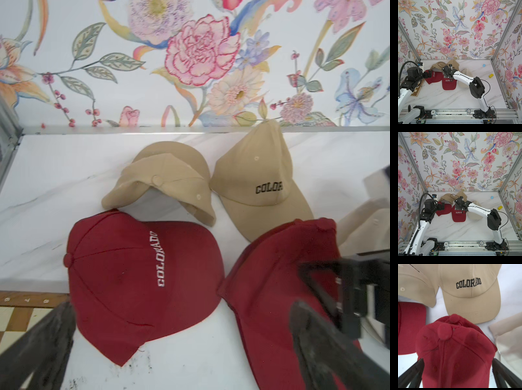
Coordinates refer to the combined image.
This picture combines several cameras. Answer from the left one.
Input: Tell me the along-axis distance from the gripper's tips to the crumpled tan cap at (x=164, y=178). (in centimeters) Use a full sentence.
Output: For the fingertips to be even with the crumpled tan cap at (x=164, y=178), the arm must advance 23.3 cm.
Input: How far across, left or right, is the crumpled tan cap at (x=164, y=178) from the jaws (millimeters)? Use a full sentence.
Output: The left-right offset of the crumpled tan cap at (x=164, y=178) with respect to the end effector is 28 mm left.
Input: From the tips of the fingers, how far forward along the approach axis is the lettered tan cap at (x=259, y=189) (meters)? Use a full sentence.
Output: Moving straight along its axis, the tool tip reaches the level of the lettered tan cap at (x=259, y=189) after 0.300 m.
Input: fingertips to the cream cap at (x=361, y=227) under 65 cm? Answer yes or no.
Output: Yes.
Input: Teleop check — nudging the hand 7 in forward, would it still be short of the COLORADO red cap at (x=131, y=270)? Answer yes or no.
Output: No.
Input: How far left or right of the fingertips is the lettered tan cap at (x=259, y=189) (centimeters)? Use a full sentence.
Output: To be in line with the lettered tan cap at (x=259, y=189), the fingertips should slide 14.1 cm right.
